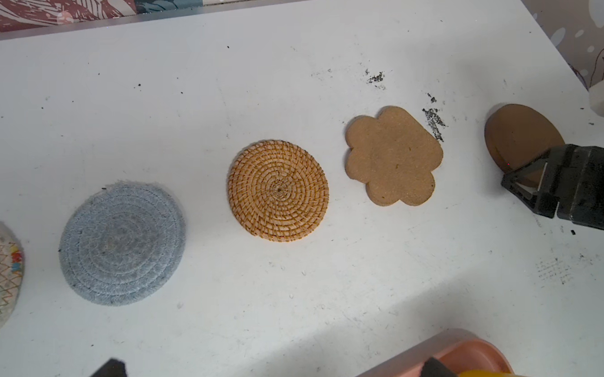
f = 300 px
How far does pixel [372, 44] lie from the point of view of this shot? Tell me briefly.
Close to 0.439 meters.
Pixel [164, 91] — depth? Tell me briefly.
It's 0.330 meters away.
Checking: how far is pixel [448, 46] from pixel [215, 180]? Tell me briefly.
Approximately 0.391 meters.
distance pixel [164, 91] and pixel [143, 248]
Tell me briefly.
Roughly 0.170 meters in a straight line.
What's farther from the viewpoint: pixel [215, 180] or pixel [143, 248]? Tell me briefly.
I'd go with pixel [215, 180].
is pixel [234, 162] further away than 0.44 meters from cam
No.
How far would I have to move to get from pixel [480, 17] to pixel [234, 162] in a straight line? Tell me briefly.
Around 0.460 meters, point to point.
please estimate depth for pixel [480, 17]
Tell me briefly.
Estimated at 0.518 meters.
